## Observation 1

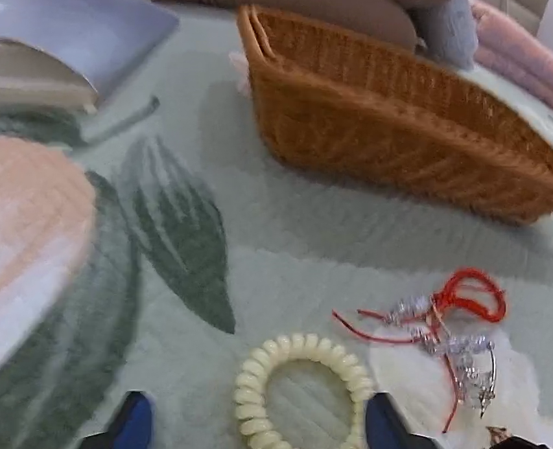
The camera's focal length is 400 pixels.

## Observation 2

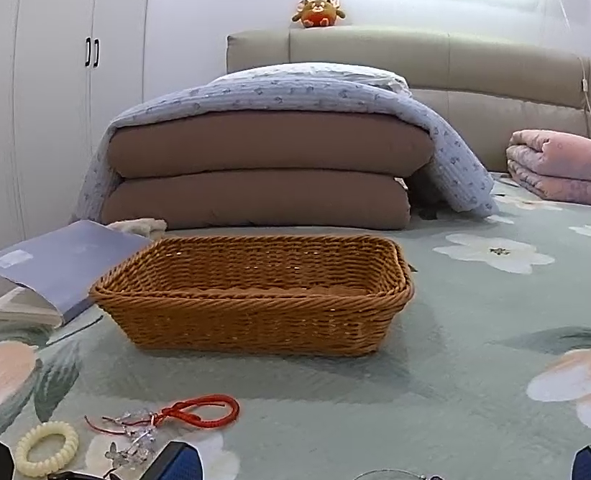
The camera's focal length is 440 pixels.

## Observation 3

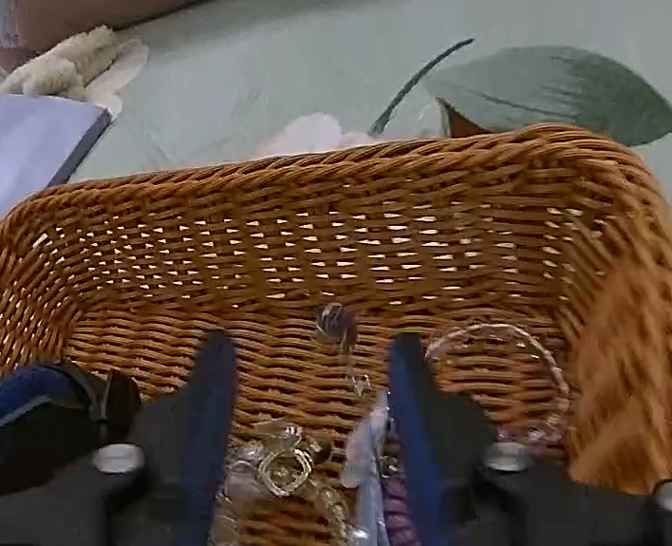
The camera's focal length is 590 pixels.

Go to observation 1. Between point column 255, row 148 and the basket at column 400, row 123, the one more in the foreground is the basket at column 400, row 123.
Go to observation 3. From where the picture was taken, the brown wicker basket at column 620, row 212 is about 16cm away.
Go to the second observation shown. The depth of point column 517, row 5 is 170cm.
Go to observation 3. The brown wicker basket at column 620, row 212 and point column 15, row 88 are 48cm apart.
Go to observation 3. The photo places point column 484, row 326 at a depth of 20cm.
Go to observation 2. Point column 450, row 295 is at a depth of 49cm.
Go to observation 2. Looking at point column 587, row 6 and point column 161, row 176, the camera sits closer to point column 161, row 176.
